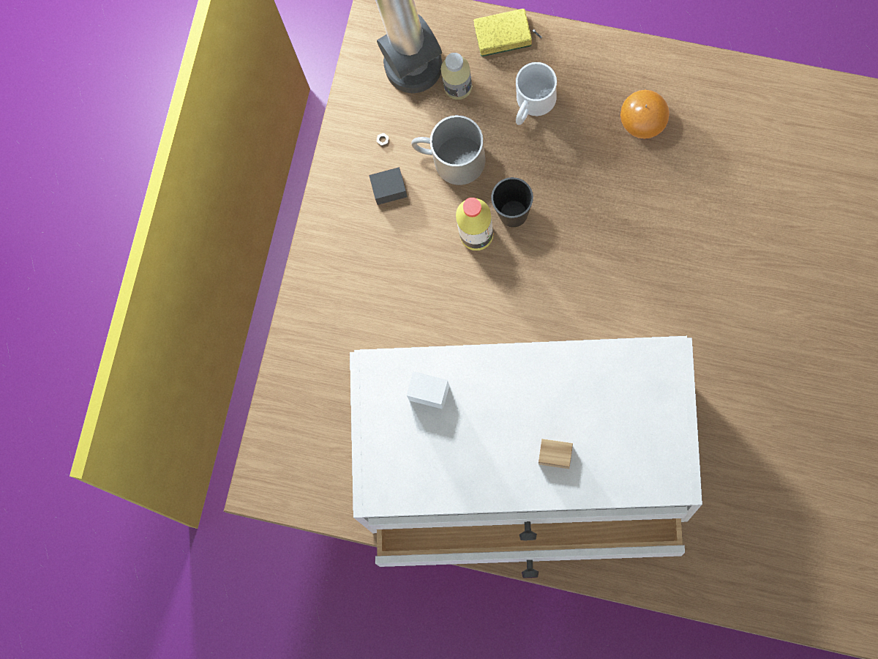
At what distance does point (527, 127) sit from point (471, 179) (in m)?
0.141

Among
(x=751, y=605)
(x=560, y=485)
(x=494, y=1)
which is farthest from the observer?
(x=494, y=1)

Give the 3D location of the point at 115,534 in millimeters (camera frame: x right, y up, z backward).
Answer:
(-695, -439, -3699)

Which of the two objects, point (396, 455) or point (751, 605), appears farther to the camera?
point (751, 605)

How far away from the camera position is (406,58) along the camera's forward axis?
295.2 cm

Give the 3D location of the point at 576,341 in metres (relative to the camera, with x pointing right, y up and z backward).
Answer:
(0.212, -0.019, -2.670)

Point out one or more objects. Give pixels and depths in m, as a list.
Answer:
- cup (512, 200): 3.017 m
- block (388, 186): 3.000 m

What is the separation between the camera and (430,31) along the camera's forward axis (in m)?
2.950

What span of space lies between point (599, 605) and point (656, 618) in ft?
0.396

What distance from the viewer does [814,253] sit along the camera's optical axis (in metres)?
2.968

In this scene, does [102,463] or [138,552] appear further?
[138,552]

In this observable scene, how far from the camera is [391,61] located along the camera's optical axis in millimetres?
2963

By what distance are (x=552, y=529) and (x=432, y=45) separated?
0.850 m

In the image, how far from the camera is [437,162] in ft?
9.675

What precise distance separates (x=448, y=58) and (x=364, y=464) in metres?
0.742

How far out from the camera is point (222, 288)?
3447 millimetres

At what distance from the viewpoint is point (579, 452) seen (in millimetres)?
2635

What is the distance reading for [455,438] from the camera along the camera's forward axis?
2.652m
